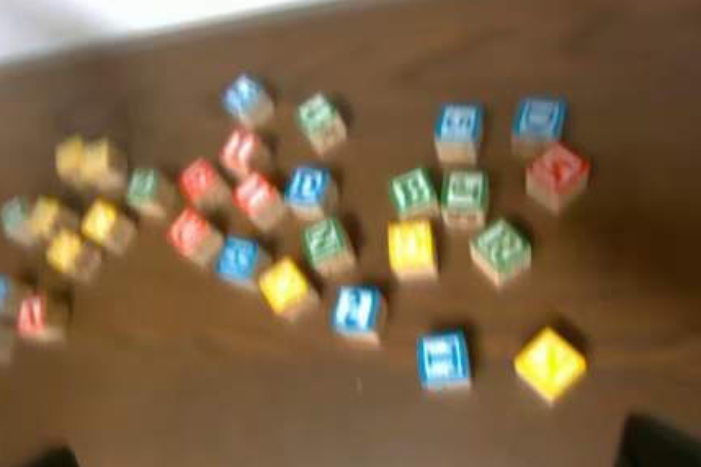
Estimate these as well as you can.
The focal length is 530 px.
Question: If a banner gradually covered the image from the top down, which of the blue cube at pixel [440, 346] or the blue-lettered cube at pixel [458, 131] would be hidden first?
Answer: the blue-lettered cube

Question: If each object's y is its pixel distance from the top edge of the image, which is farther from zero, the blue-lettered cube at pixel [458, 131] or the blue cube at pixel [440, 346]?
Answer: the blue cube

